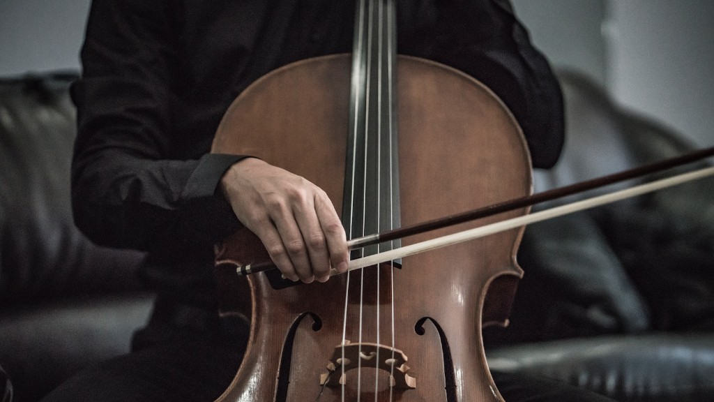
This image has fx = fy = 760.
> Find the distance between the shirt cuff and the camera. (Unit: cm) A rough figure will do.
89 centimeters
